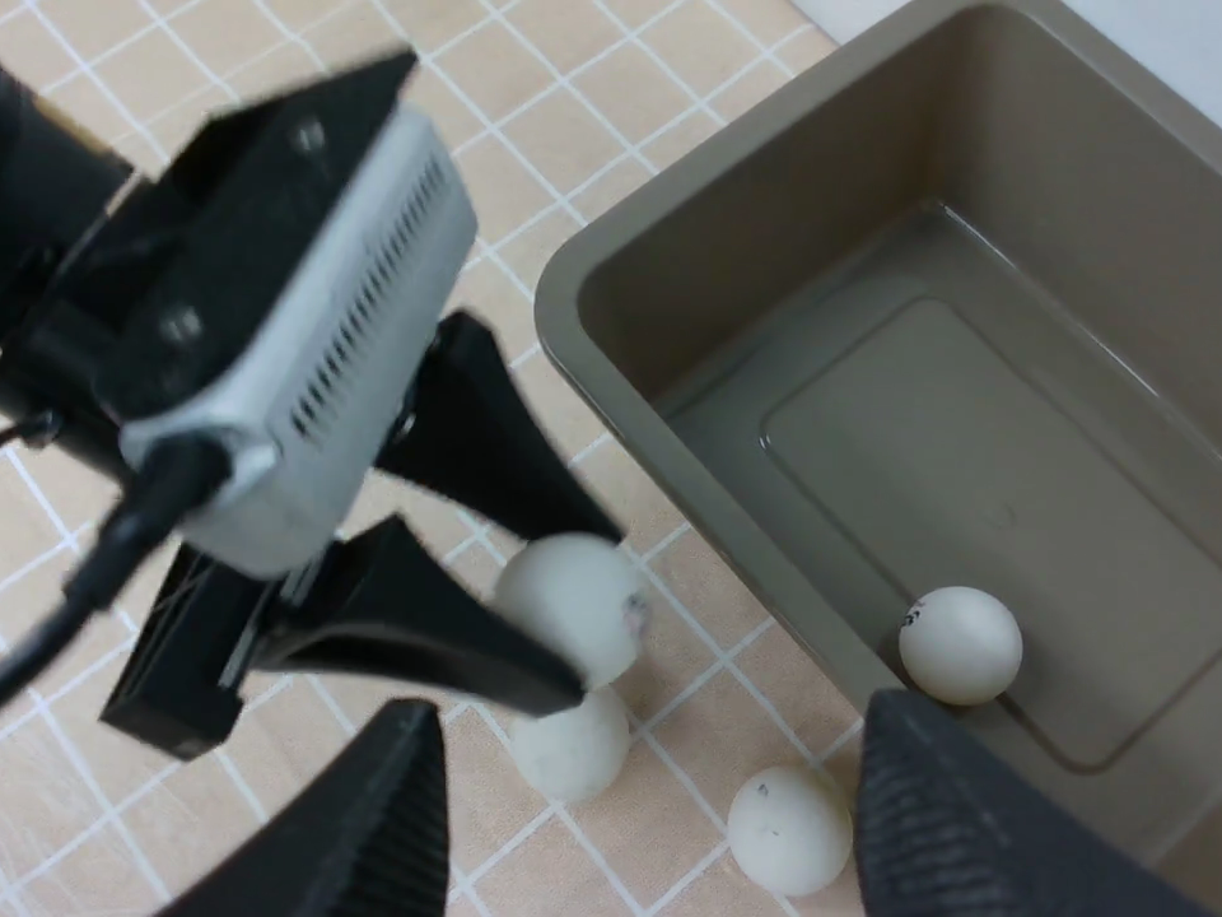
**Question:** How wide is the white printed table tennis ball located at (959, 634), so I know how far to open the claw? Report lengths in cm.
**Answer:** 4.0 cm

**Question:** Tell me the distance from the viewpoint to the white printed table tennis ball located at (959, 634). Report lengths in cm.
**Answer:** 38.5 cm

